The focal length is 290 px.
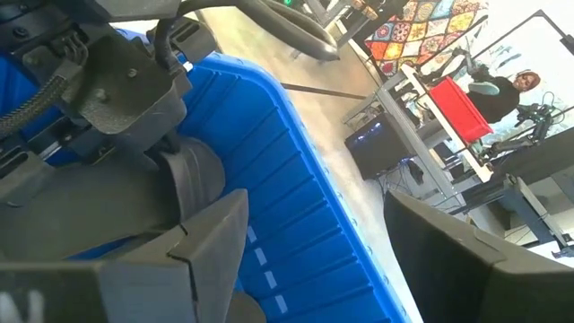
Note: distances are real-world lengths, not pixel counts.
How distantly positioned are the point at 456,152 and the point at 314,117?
1.34m

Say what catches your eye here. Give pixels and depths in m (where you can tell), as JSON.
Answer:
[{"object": "red box", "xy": [459, 106], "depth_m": 2.456}, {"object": "person", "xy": [512, 85]}]

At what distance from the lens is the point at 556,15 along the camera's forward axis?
2668 mm

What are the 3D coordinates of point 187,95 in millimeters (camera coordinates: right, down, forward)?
(-106, -70, 314)

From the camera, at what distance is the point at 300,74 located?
306.4 centimetres

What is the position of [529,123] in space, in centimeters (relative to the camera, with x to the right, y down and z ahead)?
(226.5, -34.0, 266.3)

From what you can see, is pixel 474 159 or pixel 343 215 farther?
pixel 474 159

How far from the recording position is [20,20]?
0.484ft

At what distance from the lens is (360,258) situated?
0.30 m

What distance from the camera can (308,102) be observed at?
286.2 centimetres

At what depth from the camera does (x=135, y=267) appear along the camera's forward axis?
0.04 m

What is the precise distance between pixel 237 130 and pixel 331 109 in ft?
9.42

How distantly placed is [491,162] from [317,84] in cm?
186.9

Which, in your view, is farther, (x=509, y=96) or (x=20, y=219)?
(x=509, y=96)

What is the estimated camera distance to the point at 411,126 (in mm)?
2817

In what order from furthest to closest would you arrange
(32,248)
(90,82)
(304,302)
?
(304,302), (32,248), (90,82)

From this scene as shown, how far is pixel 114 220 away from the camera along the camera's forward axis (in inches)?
11.67

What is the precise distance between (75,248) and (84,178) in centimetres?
7.0
